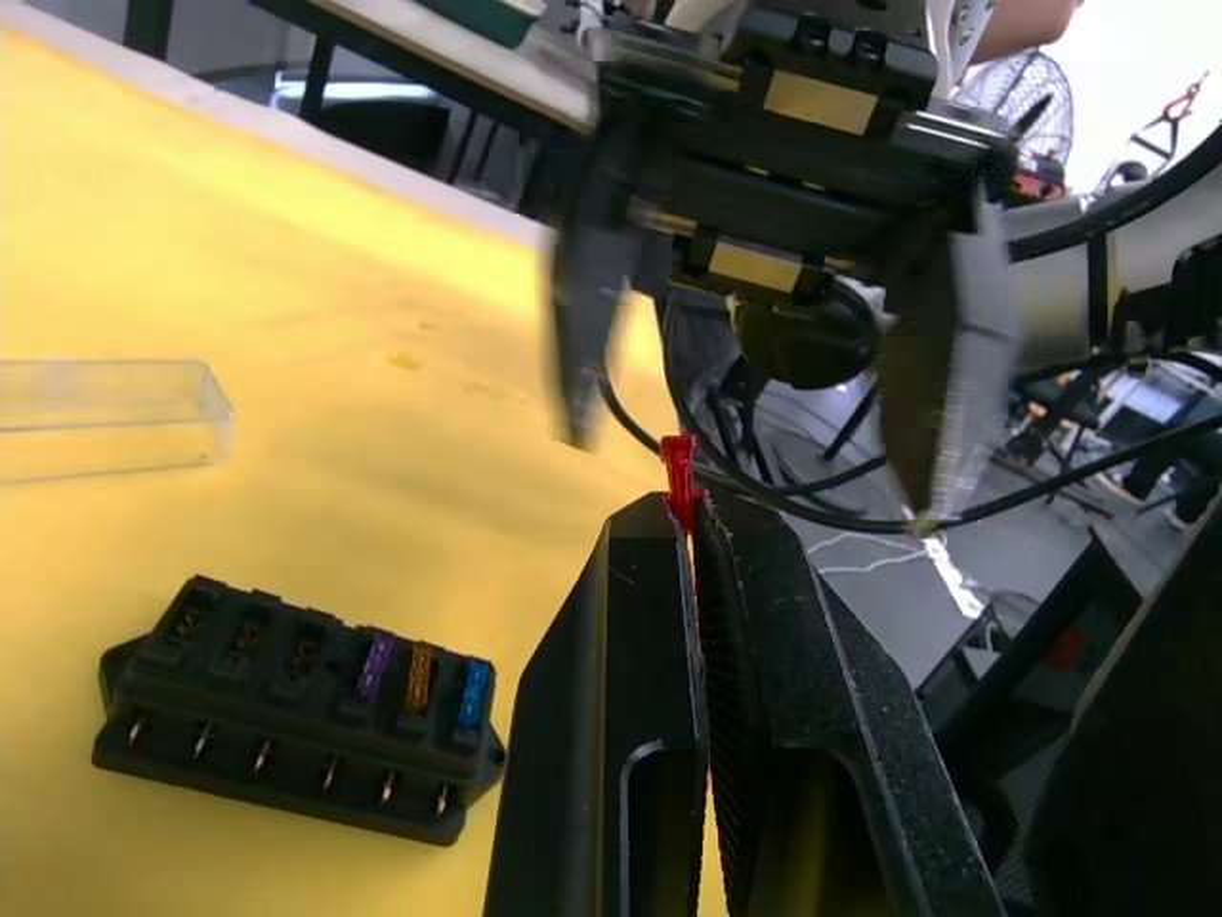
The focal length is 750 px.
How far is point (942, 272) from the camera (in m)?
0.133
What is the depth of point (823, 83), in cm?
12.5
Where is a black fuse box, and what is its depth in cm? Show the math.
Pixel: (296, 709)
Edges: (281, 808), (325, 614)
Size in the image = √((325 - 281)² + (808 - 614)²) = 199 px
Physical size ≈ 4.8 cm
Distance from the camera = focal length · physical size / size in the image = 750 · 4.8 / 199 = 18.1 cm
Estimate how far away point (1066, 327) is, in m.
0.299
